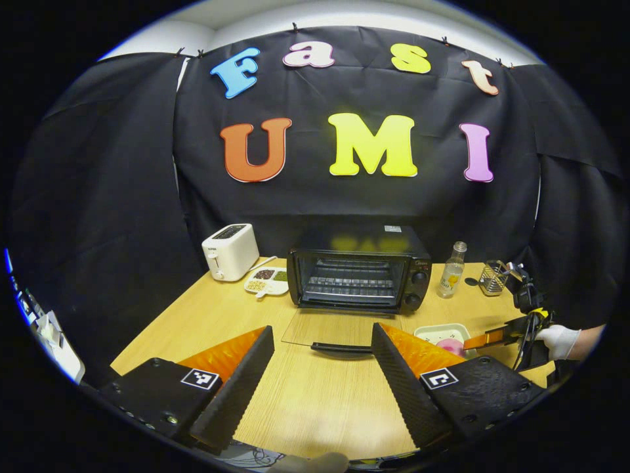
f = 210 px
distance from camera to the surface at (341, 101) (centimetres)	65.9
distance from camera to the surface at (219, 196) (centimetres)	81.4
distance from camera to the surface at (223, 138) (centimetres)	74.9
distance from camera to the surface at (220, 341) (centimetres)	40.1
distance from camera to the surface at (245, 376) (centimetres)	8.2
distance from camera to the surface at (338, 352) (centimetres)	35.3
